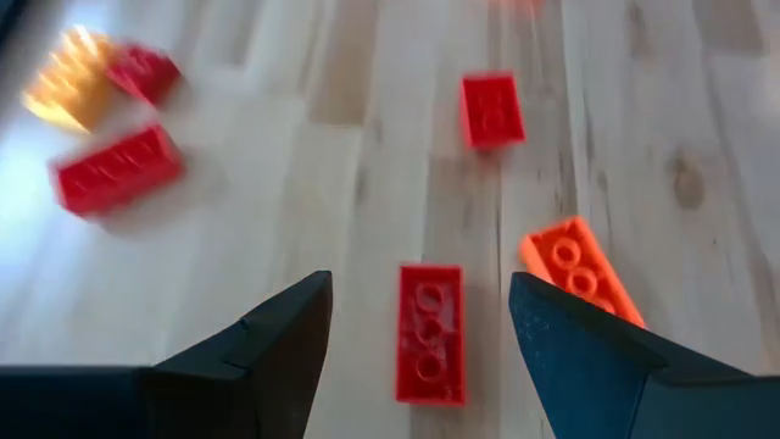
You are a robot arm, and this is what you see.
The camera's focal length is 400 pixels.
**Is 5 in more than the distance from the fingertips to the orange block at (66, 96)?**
no

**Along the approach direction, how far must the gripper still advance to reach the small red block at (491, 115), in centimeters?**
around 14.5 cm

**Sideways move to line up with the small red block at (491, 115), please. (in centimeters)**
right by 4.8 cm

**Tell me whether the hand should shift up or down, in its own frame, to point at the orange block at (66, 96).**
up

